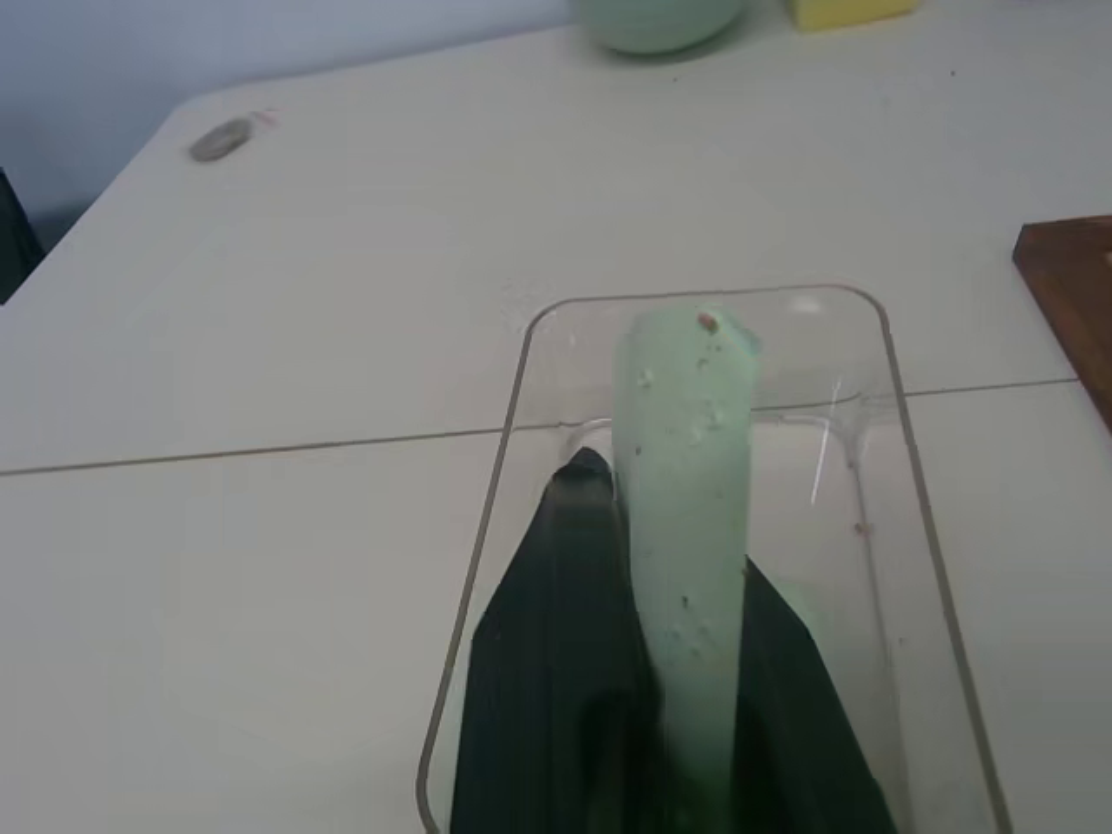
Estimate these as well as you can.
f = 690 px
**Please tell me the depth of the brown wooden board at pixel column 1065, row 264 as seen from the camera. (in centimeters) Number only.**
24.3

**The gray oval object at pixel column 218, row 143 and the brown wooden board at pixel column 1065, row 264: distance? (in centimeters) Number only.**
55.0

